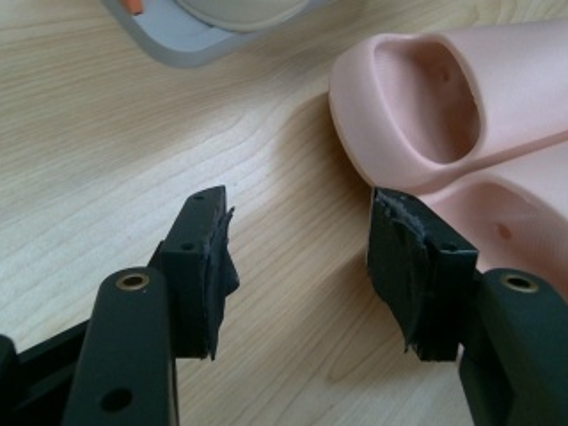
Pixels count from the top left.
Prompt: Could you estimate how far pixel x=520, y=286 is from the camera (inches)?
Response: 2.9 in

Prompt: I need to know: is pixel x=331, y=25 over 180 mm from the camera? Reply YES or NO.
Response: YES

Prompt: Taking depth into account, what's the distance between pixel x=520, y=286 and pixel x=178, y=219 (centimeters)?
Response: 7.1 cm

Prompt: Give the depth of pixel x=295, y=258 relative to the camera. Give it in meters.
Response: 0.191 m

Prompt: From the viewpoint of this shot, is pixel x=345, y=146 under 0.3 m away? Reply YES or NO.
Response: YES

